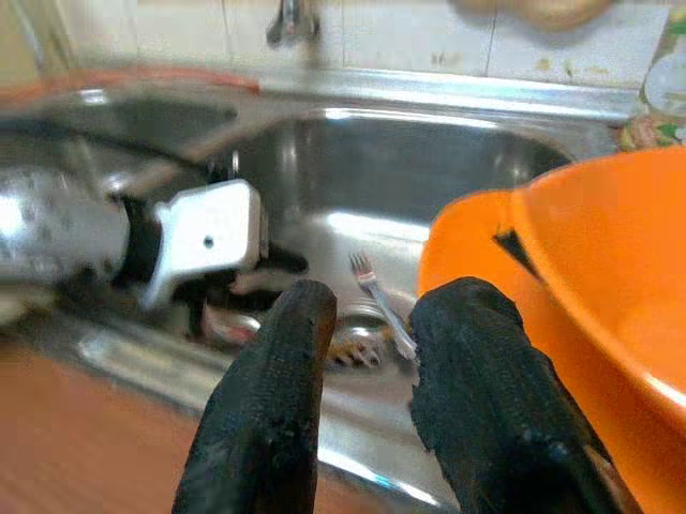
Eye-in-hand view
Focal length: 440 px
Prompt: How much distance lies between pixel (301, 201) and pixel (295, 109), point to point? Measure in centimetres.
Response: About 11.5 centimetres.

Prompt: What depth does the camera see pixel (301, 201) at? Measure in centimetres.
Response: 55.4 centimetres or so.

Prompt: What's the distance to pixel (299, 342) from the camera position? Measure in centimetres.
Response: Looks like 7.6 centimetres.

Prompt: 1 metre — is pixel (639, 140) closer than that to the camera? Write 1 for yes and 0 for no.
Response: 1

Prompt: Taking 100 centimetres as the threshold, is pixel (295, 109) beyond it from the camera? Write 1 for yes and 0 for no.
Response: 0

